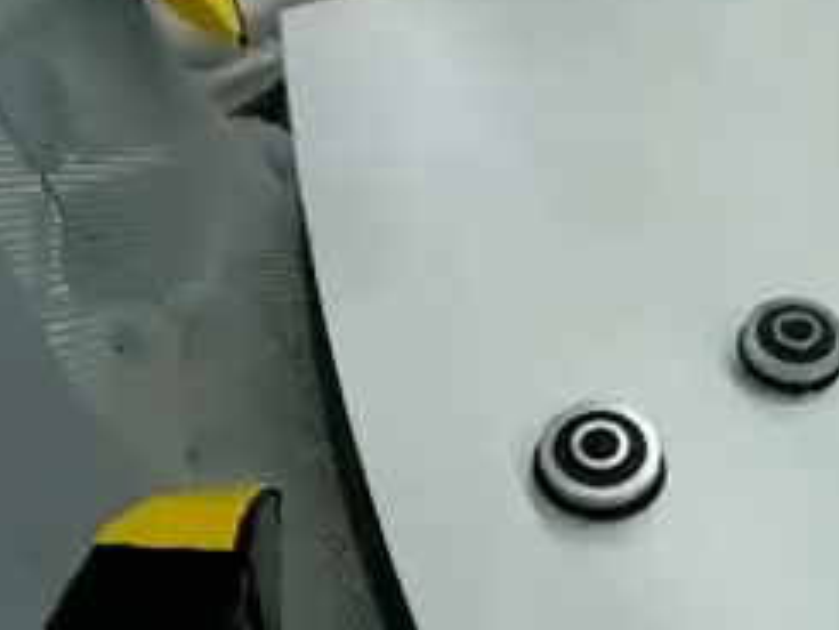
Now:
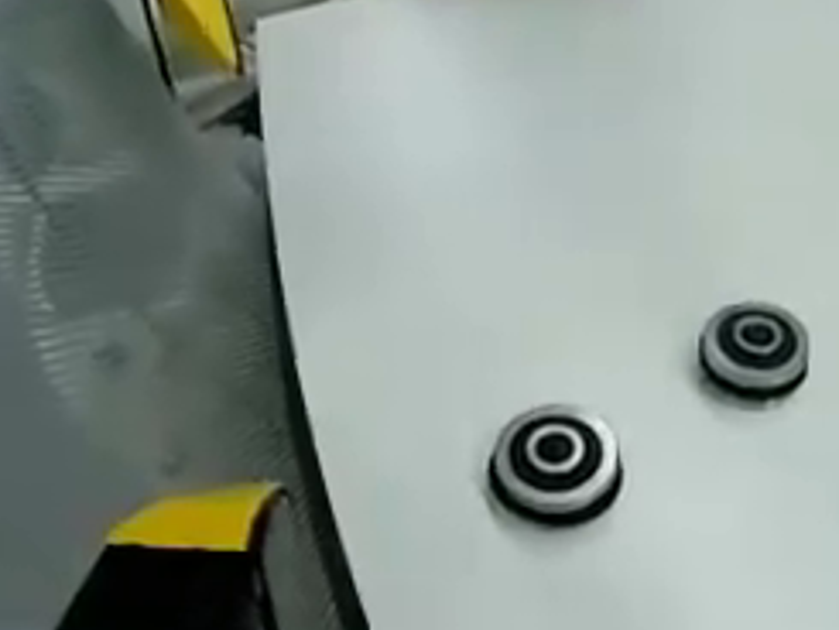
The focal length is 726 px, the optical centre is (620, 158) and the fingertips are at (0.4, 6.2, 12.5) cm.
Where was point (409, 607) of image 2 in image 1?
[457, 602]
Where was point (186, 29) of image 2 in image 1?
[191, 3]
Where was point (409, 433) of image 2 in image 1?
[449, 426]
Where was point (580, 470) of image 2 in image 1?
[624, 466]
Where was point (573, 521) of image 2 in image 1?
[617, 516]
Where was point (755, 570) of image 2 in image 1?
[793, 563]
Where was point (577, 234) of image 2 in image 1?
[610, 228]
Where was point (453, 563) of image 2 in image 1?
[499, 556]
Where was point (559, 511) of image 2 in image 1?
[604, 507]
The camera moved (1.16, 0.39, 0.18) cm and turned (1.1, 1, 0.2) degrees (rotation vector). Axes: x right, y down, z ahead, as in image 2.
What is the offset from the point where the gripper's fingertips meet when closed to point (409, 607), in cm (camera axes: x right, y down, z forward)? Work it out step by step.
Match in image 1: (457, 602)
Lens distortion: too large to triangulate
Depth by eye ≈ 19.0 cm
Right of the camera ≈ -6.7 cm
Down from the camera ≈ 14.1 cm
From the fingertips = (right, down, depth) − fingertips = (-6.7, 14.1, 19.0) − (0.4, 6.2, 12.5) = (-7.1, 7.9, 6.5) cm
Between the fingers? no
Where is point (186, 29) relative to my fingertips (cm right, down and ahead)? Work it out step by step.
Match in image 1: (191, 3)
Lens distortion: too large to triangulate
Depth by eye ≈ 22.0 cm
Right of the camera ≈ -15.3 cm
Down from the camera ≈ -4.6 cm
From the fingertips = (right, down, depth) − fingertips = (-15.3, -4.6, 22.0) − (0.4, 6.2, 12.5) = (-15.7, -10.8, 9.5) cm
Between the fingers? no
